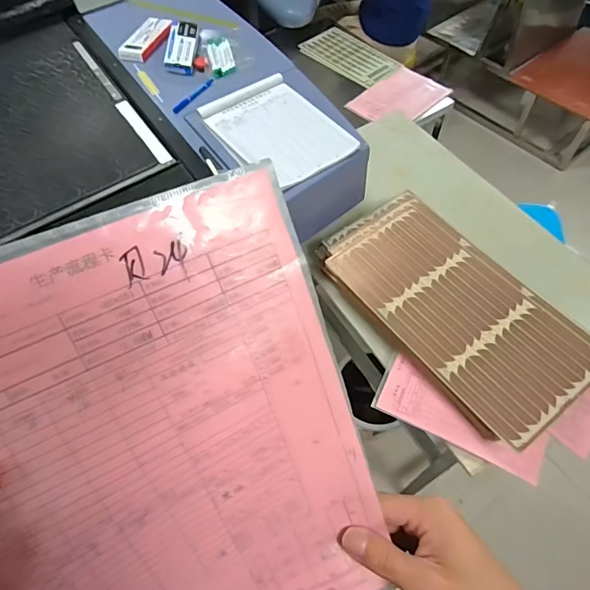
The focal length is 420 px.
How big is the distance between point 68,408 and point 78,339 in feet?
0.113

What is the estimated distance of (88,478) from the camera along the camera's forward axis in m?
0.211

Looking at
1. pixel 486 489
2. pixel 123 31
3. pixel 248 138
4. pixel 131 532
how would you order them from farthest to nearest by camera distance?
pixel 486 489 → pixel 123 31 → pixel 248 138 → pixel 131 532

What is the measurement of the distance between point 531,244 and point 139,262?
106.5 cm

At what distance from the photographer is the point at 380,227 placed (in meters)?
0.941

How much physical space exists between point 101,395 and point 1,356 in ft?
0.153

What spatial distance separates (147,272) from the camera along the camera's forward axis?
0.208 metres

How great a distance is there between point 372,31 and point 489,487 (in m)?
1.844

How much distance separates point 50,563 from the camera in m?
0.209

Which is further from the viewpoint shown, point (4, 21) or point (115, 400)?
point (4, 21)

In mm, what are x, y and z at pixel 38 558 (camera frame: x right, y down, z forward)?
(-126, 129, 207)

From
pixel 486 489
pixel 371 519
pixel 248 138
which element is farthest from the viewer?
pixel 486 489

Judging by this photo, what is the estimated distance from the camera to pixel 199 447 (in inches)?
9.08

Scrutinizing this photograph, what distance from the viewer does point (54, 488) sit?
20.6 cm

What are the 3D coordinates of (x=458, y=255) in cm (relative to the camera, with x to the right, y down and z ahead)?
(34.7, -8.4, 89.2)

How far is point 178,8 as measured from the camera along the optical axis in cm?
133.6

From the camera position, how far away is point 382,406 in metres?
0.789

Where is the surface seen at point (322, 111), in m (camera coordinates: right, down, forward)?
(0.060, -0.405, 0.928)

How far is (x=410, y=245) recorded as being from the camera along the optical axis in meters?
0.910

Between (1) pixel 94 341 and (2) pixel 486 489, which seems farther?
(2) pixel 486 489

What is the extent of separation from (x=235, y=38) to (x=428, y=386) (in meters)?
1.031

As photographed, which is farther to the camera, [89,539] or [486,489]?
[486,489]

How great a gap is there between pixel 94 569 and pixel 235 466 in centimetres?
8.7
